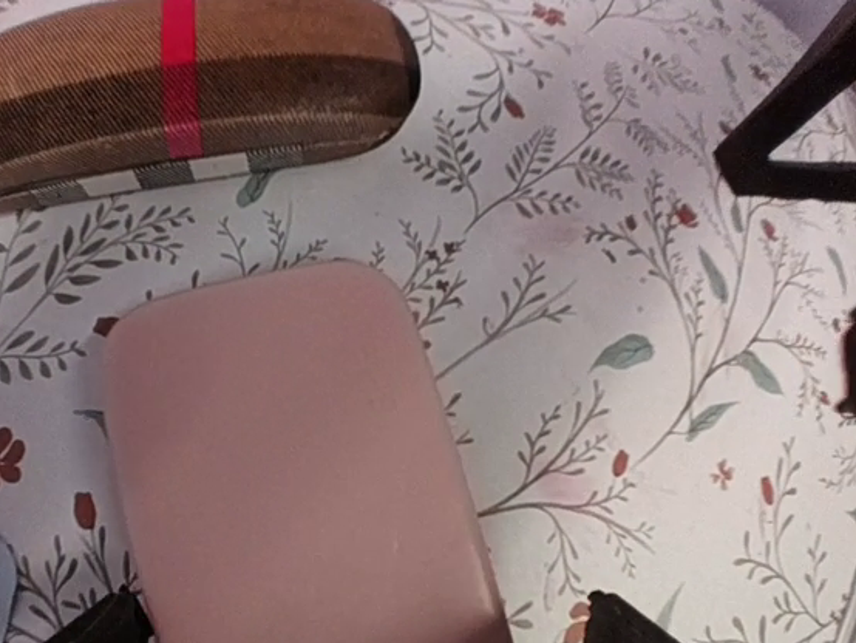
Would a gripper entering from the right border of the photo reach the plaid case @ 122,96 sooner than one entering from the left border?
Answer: no
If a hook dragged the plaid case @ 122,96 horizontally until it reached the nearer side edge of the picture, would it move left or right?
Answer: left
